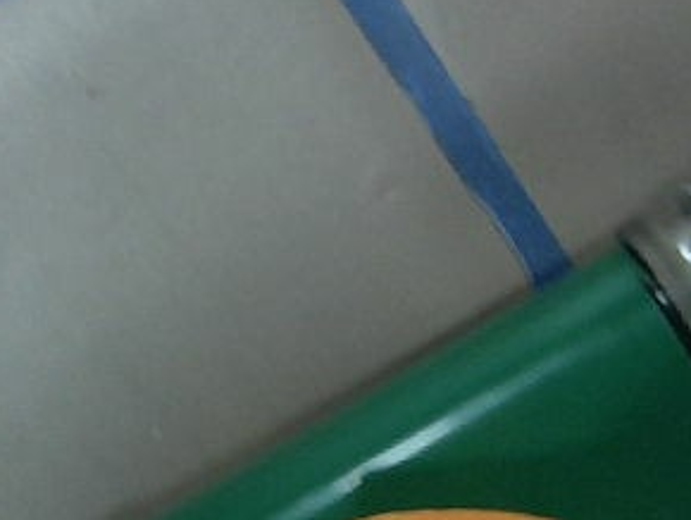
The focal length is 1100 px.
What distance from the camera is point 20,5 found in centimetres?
23.8

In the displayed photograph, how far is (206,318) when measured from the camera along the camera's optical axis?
246 millimetres

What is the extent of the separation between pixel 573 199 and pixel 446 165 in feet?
0.093

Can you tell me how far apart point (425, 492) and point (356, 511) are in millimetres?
12

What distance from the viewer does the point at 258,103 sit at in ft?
0.784

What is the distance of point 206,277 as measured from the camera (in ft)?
0.802

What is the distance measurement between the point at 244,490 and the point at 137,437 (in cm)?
7.4

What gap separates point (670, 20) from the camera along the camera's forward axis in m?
0.236

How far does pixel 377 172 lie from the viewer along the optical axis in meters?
0.240

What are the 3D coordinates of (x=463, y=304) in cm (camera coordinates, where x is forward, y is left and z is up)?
(24.3, -2.6, -1.0)

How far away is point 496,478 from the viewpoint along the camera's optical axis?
0.181 metres

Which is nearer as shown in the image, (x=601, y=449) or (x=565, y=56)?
(x=601, y=449)

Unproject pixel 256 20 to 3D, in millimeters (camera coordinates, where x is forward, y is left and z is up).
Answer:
(237, 19, 50)

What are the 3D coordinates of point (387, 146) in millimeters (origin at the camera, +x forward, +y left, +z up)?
(239, -9, 24)

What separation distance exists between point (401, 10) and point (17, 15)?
0.080 m

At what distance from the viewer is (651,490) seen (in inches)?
7.18

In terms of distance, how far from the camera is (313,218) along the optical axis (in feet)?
0.792

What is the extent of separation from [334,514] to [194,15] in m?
0.113

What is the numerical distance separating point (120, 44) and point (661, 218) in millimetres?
121

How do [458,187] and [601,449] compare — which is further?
[458,187]

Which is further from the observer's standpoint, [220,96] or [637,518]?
[220,96]
